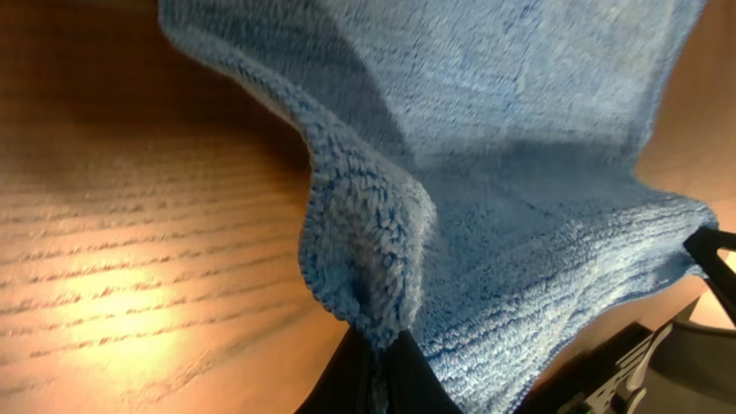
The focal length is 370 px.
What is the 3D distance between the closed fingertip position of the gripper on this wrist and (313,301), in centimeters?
7.0

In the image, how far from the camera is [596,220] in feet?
0.596

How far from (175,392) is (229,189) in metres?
0.082

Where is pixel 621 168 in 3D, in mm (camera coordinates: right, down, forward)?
(177, -28, 262)

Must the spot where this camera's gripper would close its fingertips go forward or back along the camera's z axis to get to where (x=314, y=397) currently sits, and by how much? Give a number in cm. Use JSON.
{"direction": "back", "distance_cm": 3.4}

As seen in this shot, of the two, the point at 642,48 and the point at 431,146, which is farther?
the point at 642,48

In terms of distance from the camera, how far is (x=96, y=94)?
0.093 meters

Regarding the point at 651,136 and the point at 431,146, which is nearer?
the point at 431,146

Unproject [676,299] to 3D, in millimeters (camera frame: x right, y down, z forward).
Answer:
(467, 140, 565)

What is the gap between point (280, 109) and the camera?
0.102 m

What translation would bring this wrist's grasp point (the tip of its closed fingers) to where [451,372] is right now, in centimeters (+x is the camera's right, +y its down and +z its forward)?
(2.9, 2.3, 3.4)

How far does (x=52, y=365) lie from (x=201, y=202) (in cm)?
6.5

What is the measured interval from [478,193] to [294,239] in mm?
89

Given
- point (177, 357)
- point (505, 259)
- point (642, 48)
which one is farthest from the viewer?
point (642, 48)

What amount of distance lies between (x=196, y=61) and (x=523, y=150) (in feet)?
0.526

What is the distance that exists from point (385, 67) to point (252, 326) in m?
0.112

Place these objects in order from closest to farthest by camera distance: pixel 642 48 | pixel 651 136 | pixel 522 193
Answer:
pixel 522 193 → pixel 642 48 → pixel 651 136

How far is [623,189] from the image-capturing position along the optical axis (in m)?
0.219

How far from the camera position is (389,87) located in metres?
0.140

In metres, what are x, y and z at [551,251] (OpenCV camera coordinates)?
(0.080, 0.019, 0.165)

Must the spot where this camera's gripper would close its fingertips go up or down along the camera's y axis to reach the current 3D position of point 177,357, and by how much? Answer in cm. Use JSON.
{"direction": "down", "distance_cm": 2.0}

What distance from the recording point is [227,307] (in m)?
0.138

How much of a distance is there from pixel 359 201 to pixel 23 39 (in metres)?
0.083

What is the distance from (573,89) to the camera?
0.665 feet

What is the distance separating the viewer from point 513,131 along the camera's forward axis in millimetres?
187

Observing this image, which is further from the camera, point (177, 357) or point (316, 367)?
point (316, 367)

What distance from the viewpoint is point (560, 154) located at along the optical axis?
216 mm
